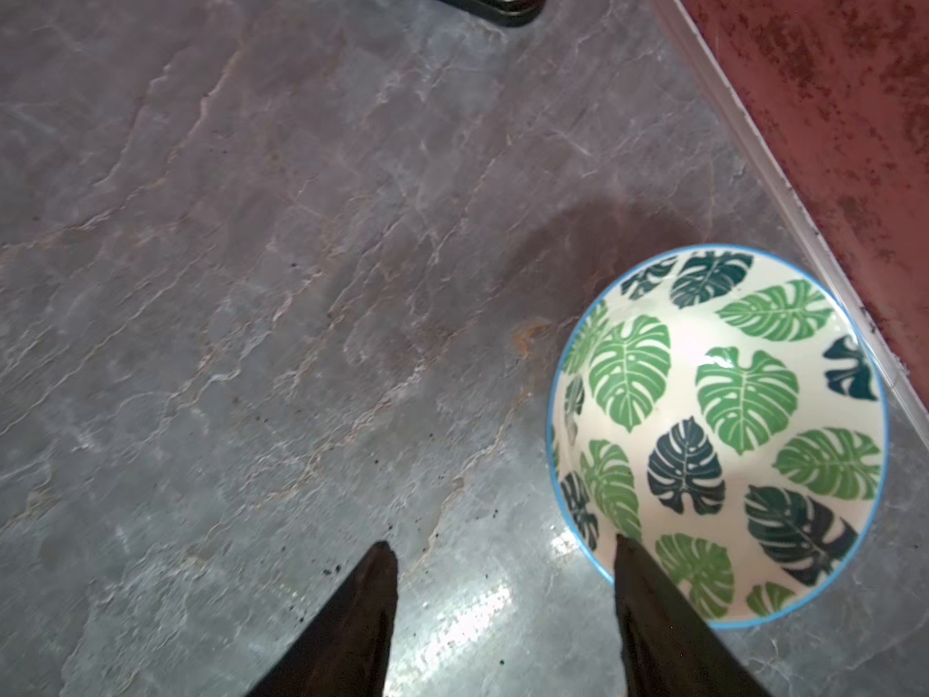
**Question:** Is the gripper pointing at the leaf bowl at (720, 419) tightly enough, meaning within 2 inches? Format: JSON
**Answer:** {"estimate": false}

